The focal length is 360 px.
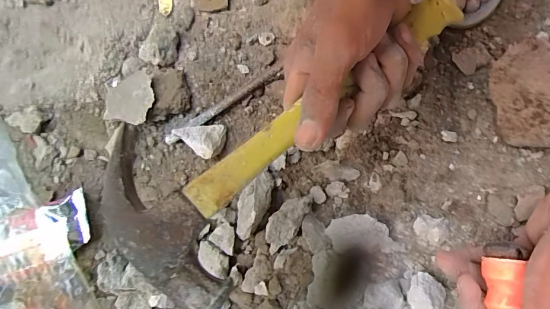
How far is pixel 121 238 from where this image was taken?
20.4 centimetres

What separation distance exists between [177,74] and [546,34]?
0.38 m

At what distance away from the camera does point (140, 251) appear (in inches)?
8.05

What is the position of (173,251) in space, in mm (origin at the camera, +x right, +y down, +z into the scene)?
(-53, 52, 206)

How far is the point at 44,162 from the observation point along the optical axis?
38.1cm

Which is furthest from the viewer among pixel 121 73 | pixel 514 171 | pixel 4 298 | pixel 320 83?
pixel 121 73

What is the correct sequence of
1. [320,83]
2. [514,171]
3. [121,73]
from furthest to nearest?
[121,73] > [514,171] > [320,83]

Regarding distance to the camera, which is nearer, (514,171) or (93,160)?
(514,171)

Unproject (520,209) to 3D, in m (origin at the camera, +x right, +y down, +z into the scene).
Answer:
(0.227, 0.051, 0.309)

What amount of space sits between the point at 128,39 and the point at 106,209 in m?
0.25

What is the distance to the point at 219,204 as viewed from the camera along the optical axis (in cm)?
21.7

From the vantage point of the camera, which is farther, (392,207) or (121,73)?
(121,73)

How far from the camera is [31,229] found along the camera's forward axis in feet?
1.18

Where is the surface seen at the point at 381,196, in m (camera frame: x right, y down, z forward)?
(0.100, 0.039, 0.328)

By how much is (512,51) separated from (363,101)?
0.19m

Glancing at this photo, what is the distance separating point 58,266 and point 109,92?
16.4 centimetres

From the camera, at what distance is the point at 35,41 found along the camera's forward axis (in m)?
0.41

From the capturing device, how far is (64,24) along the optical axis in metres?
0.41

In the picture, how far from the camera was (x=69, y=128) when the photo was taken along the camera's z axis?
0.39 meters

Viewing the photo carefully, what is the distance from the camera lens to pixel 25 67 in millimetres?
404

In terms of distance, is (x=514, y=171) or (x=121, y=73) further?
(x=121, y=73)

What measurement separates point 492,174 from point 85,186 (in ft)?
1.27

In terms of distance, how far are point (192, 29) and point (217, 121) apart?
0.343 ft
